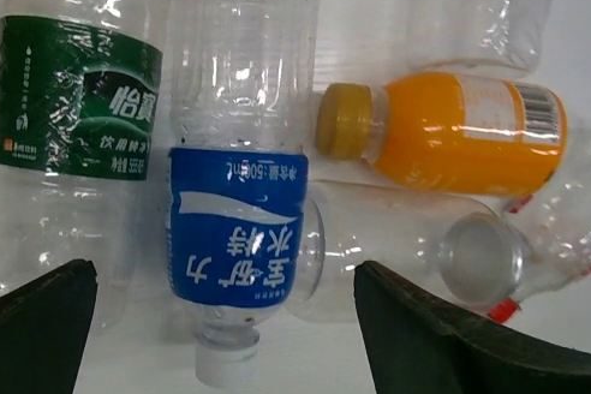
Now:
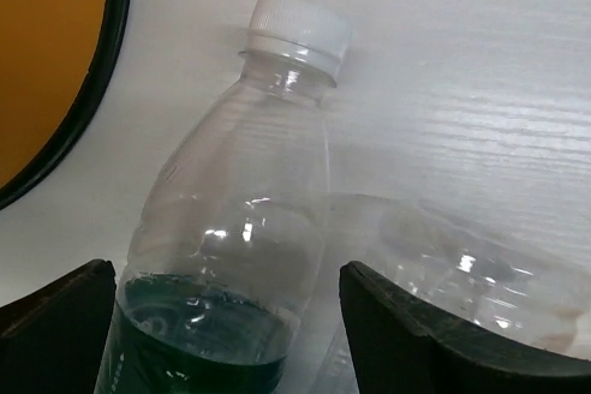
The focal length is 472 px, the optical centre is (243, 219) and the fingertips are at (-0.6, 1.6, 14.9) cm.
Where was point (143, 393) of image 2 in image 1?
[57, 74]
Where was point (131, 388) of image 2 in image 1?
[44, 75]
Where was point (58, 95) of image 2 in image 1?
out of view
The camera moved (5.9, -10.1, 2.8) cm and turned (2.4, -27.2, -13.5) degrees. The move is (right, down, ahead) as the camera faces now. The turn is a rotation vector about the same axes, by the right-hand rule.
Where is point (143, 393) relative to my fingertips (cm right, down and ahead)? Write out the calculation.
Match in image 1: (57, 74)
Lens distortion: small
Without the rotation = (57, 74) rotated by (-2.4, 27.2, 13.5) degrees = (323, 91)
Disparity in y = 91 - 393 = -302 px
Pixels from centre = 91 - 219 = -128 px
Depth = (focal length * move down - pixels from centre * move ahead) / disparity = (472 * (-10.1) - (-128) * 2.8) / (-302) = (-4767.2 - (-358.4)) / (-302) = -4408.8 / (-302) = 14.6 cm
Right of the camera = (x - centre x) * depth / focal length = (143 - 243) * 14.6 / 472 = -3.1 cm
Down from the camera = (y - centre y) * depth / focal length = (393 - 219) * 14.6 / 472 = 5.4 cm
Offset = (right, down, depth) - fingertips = (-3.1, 5.4, 14.6) - (-0.6, 1.6, 14.9) = (-2.5, 3.8, -0.3) cm
Is that point where the fingertips would close? no
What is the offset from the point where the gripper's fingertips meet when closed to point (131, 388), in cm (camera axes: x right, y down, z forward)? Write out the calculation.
Match in image 1: (44, 75)
Lens distortion: small
Without the rotation = (44, 75) rotated by (-2.4, 27.2, 13.5) degrees = (311, 91)
Disparity in y = 91 - 388 = -297 px
Pixels from centre = 91 - 219 = -128 px
Depth = (focal length * move down - pixels from centre * move ahead) / disparity = (472 * (-10.1) - (-128) * 2.8) / (-297) = (-4767.2 - (-358.4)) / (-297) = -4408.8 / (-297) = 14.8 cm
Right of the camera = (x - centre x) * depth / focal length = (131 - 243) * 14.8 / 472 = -3.5 cm
Down from the camera = (y - centre y) * depth / focal length = (388 - 219) * 14.8 / 472 = 5.3 cm
Offset = (right, down, depth) - fingertips = (-3.5, 5.3, 14.8) - (-0.6, 1.6, 14.9) = (-2.9, 3.7, -0.1) cm
Is that point where the fingertips would close? no
